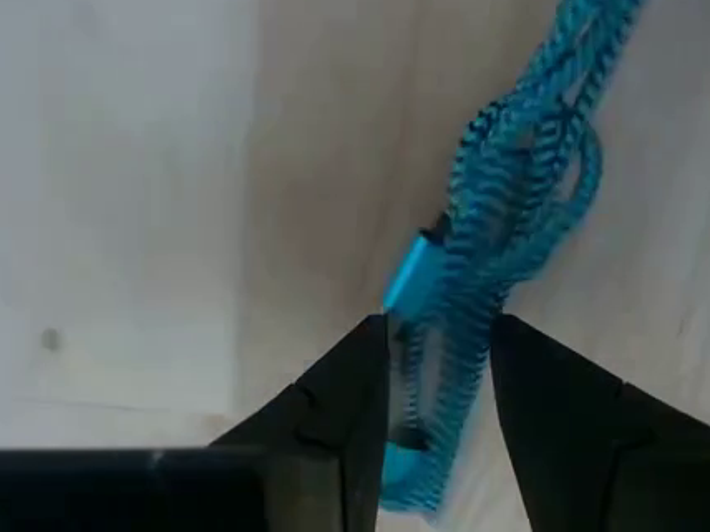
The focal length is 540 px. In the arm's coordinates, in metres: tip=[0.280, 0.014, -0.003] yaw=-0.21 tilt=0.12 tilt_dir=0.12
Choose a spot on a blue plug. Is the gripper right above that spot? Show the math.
Blue plug: at (417, 274)
Where the gripper would land: (436, 331)
Offset right in the image ≈ -0.004 m
Offset up in the image ≈ 0.013 m
Image right, in the arm's axes = (cos(yaw), sin(yaw)) = (cos(-0.21), sin(-0.21)) = (0.978, -0.208)
Image up, in the arm's axes = (-sin(yaw), cos(yaw)) = (0.208, 0.978)
Move = offset right × image right + offset up × image up = -0.004 × (0.978, -0.208) + 0.013 × (0.208, 0.978) = (-0.001, 0.014) m
Target = tip + move = (0.280, 0.014) + (-0.001, 0.014) = (0.279, 0.028) m
Length of the move = √((-0.001)² + 0.014²) = 0.014 m
Lined up (within 0.02 m)? 0.014 < 0.02, so yes
